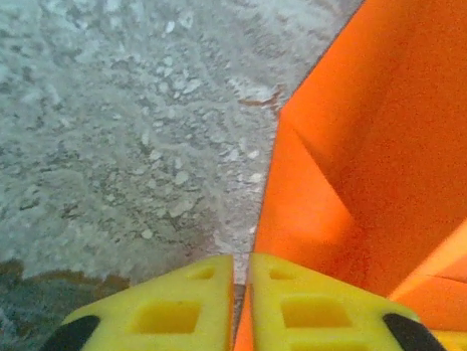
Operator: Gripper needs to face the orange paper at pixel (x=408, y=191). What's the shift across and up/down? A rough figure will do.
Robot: right: 0.05 m and up: 0.01 m
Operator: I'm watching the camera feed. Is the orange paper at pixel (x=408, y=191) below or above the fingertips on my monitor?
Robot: above
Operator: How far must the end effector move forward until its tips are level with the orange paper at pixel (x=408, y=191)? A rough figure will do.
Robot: 0.02 m
